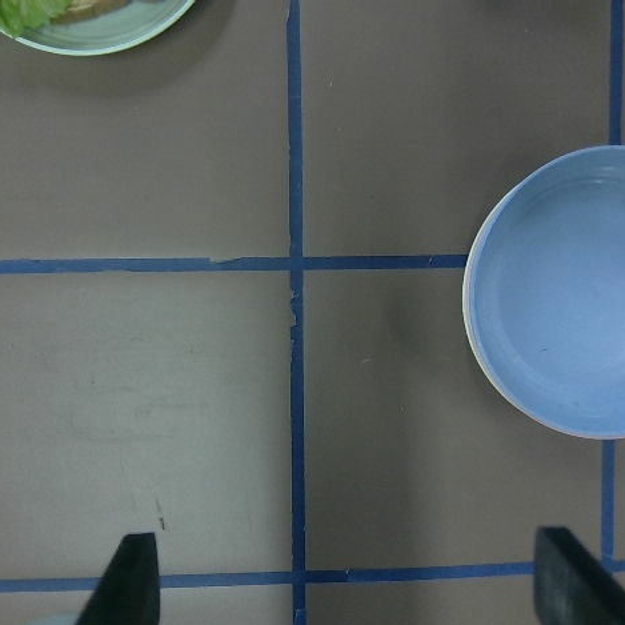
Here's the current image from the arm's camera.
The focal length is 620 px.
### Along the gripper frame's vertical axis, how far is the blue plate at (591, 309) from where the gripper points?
up 3.2 cm

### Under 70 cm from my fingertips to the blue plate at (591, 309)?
yes

